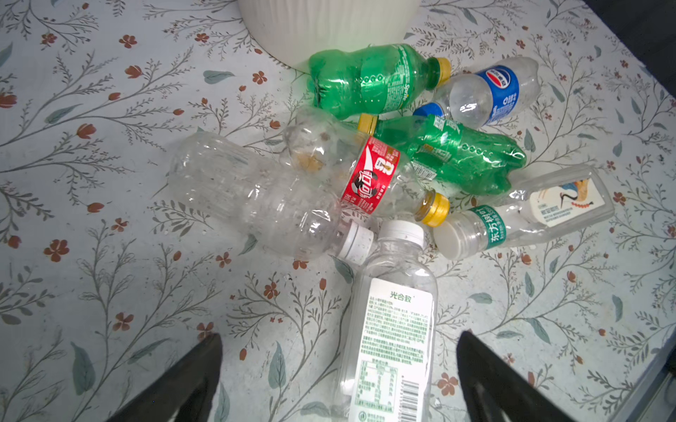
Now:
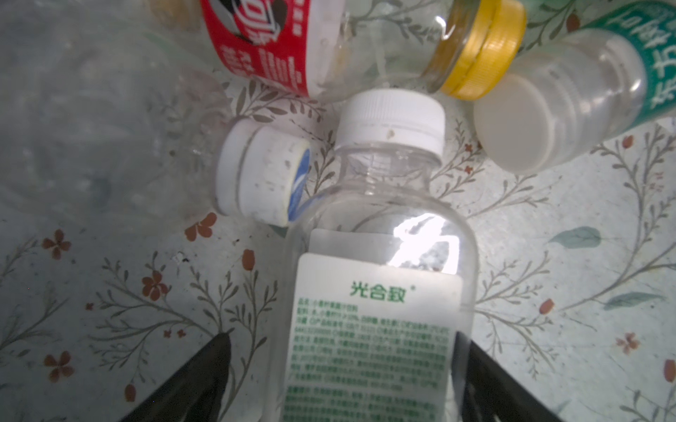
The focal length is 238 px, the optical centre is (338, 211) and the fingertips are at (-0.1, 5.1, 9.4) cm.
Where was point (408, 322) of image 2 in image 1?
[412, 312]
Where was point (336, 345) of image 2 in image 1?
[383, 319]
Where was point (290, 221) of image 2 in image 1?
[365, 262]
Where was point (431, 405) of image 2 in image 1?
[421, 351]
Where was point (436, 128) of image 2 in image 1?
[420, 236]
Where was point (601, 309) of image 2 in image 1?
[495, 337]
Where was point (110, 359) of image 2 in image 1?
[236, 331]
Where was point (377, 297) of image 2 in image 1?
[400, 299]
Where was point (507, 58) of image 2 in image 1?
[444, 215]
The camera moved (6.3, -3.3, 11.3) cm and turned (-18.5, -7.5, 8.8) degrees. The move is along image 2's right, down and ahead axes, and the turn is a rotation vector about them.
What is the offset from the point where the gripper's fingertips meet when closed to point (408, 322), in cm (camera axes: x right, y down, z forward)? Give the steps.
In image 1: (412, 312)
Lens distortion: small
With the camera's turn undone = (412, 312) rotated by (18.5, 7.5, -8.8) degrees = (450, 219)
Disparity in y = 219 - 322 = -103 px
Pixels from centre = 219 - 211 = 8 px
Depth = (focal length · move down - pixels from centre · move ahead) / disparity = (238 · (-3.3) - 8 · 11.3) / (-103) = (-785.4 - 90.4) / (-103) = -875.8 / (-103) = 8.5 cm
Right of the camera ≈ 2.5 cm
Down from the camera ≈ 3.7 cm
From the fingertips = (right, down, depth) - fingertips = (2.5, 3.7, 8.5) - (-0.1, 5.1, 9.4) = (2.6, -1.4, -0.9) cm
Would closing now pinch that exact spot? maybe
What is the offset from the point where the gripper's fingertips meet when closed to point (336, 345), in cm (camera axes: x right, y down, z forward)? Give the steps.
In image 1: (383, 319)
Lens distortion: small
With the camera's turn undone = (383, 319) rotated by (18.5, 7.5, -8.8) degrees = (421, 228)
Disparity in y = 228 - 345 = -117 px
Pixels from centre = 228 - 211 = 17 px
Depth = (focal length · move down - pixels from centre · move ahead) / disparity = (238 · (-3.3) - 17 · 11.3) / (-117) = (-785.4 - 192.1) / (-117) = -977.5 / (-117) = 8.4 cm
Right of the camera ≈ -0.1 cm
Down from the camera ≈ 4.4 cm
From the fingertips = (right, down, depth) - fingertips = (-0.1, 4.4, 8.4) - (-0.1, 5.1, 9.4) = (0.0, -0.7, -1.0) cm
Would closing now pinch that exact spot? maybe
